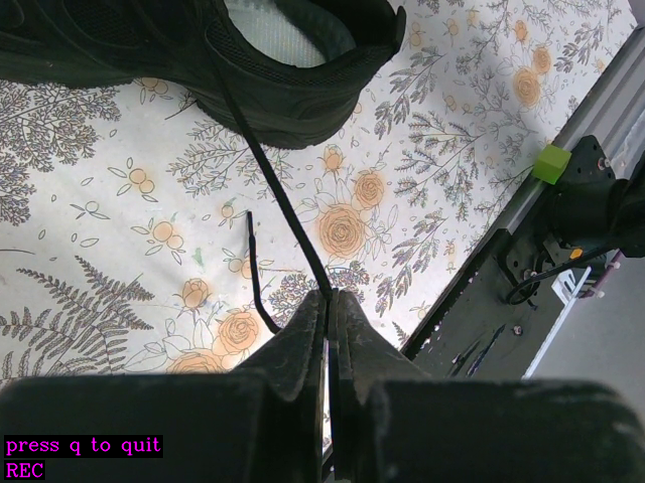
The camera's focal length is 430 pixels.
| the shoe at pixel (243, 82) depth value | 8.9 in |
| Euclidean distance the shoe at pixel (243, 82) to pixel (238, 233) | 4.2 in |
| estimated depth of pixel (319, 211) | 12.8 in |
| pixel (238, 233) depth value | 11.7 in |
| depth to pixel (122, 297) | 10.4 in |
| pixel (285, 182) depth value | 12.4 in |
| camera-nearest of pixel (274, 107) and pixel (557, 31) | pixel (274, 107) |
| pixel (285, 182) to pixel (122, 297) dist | 5.1 in |
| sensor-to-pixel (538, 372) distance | 16.9 in |
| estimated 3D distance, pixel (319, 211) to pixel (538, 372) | 11.5 in |
